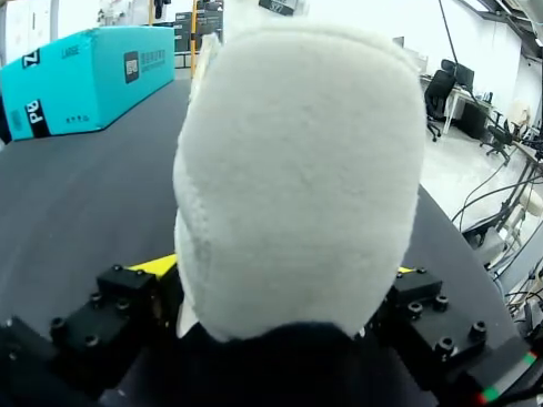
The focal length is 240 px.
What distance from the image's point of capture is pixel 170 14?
1.864 metres

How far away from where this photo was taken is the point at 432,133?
2.456 metres

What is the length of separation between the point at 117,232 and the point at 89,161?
137mm

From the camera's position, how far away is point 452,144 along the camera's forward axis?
248.2 cm

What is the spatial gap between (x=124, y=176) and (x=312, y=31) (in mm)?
215

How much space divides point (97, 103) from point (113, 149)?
0.313ft

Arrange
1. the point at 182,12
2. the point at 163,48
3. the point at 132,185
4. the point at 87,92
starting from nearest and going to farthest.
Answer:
the point at 132,185 → the point at 87,92 → the point at 163,48 → the point at 182,12

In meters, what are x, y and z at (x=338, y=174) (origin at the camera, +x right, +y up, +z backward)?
(0.013, 0.005, -0.043)

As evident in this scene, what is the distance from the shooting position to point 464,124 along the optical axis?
278.3cm

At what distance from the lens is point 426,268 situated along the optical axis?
0.136 m

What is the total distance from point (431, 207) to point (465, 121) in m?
4.259

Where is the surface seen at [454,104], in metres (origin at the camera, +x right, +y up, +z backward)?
(2.673, 1.317, -2.374)

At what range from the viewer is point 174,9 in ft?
6.068

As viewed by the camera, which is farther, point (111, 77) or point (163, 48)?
point (163, 48)

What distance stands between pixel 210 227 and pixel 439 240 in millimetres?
190

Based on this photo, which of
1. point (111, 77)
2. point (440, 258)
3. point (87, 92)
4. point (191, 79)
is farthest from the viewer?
point (191, 79)

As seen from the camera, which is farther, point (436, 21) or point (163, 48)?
point (436, 21)

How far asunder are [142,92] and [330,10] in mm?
2992

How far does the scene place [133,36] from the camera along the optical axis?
0.934 ft

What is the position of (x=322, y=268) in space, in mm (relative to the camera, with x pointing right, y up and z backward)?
(11, -14, -48)

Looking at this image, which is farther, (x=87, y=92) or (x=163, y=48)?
(x=163, y=48)

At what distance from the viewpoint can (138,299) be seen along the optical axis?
0.063 meters

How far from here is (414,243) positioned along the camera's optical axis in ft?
0.509
